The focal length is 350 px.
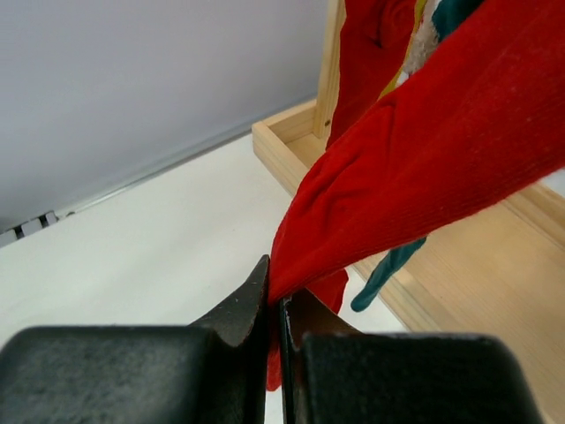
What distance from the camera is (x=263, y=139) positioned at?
44.9cm

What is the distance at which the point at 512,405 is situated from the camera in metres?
0.030

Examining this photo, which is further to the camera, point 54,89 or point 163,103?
point 163,103

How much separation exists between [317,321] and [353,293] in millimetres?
302

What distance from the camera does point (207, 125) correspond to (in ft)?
1.835

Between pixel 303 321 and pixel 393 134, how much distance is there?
0.061 m

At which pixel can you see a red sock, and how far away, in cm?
(424, 168), 7.4 cm

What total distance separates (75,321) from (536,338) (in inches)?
18.22

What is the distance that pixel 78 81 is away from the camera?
402 mm

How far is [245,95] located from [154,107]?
15.4 centimetres

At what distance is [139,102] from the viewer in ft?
1.520

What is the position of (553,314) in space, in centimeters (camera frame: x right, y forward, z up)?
(28.2, 35.6, -10.3)

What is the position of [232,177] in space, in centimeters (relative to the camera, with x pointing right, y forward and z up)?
(-6.7, 46.9, 5.0)

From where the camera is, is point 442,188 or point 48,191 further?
point 48,191

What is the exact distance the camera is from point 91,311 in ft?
1.157

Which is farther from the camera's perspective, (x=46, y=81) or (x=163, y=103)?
(x=163, y=103)

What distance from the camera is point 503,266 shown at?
1.277 feet

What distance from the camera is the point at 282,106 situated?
62.9 cm
